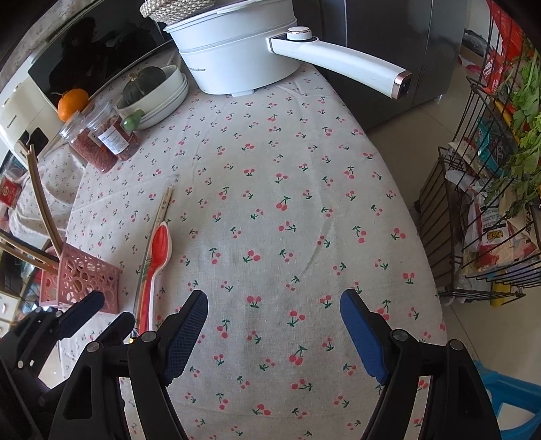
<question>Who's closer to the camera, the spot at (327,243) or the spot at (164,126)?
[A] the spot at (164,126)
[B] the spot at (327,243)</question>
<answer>[B]</answer>
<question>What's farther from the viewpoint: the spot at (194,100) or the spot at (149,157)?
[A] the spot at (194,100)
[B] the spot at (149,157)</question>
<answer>[A]</answer>
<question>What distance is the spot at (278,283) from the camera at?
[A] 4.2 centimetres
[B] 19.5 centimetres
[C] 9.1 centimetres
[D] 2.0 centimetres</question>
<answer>[B]</answer>
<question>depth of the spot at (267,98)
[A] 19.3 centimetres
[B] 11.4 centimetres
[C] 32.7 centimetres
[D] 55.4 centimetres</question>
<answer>[C]</answer>
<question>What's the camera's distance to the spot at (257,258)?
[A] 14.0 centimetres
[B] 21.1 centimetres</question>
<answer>[B]</answer>
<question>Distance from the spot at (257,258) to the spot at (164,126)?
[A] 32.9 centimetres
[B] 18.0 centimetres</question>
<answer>[A]</answer>
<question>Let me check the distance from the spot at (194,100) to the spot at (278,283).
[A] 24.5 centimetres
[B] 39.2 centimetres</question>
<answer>[B]</answer>
